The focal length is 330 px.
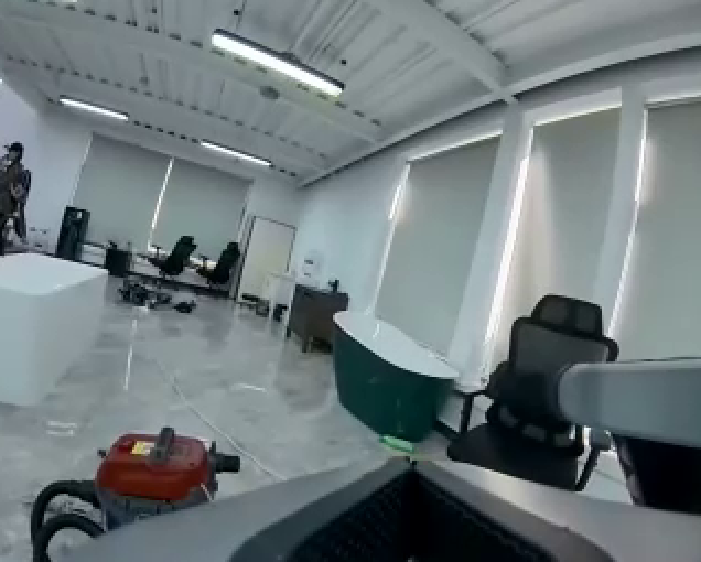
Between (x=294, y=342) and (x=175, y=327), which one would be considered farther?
(x=294, y=342)

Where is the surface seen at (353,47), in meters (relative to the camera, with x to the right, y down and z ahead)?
(-0.032, -2.098, 2.665)

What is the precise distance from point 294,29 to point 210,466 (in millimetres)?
3247

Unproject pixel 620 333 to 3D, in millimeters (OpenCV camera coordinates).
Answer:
(1561, 300, 1520)

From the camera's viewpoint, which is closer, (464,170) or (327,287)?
(464,170)

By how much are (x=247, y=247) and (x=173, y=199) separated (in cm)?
156.4

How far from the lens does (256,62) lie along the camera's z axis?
10.584ft

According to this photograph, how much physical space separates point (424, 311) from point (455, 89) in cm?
220.6

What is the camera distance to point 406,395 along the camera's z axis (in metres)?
2.026

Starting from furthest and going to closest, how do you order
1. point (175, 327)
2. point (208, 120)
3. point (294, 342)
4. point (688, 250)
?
point (208, 120) → point (294, 342) → point (175, 327) → point (688, 250)

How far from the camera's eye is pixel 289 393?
2.567m

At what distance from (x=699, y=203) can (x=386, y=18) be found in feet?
8.196

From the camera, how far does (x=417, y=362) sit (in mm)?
2387

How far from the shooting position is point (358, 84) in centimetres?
325.7

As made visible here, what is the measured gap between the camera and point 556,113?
211.7cm

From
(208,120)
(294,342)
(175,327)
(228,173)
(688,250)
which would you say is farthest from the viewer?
(228,173)

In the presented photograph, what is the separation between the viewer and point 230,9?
7.954 feet

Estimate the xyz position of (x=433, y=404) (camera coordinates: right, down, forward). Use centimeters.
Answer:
(53.4, 82.4, 205.1)

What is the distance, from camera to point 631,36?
131.0 cm

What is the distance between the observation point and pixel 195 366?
2.628 metres

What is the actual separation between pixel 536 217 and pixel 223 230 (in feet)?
17.311

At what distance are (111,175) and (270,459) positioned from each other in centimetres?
589.8

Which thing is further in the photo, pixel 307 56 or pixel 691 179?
pixel 307 56
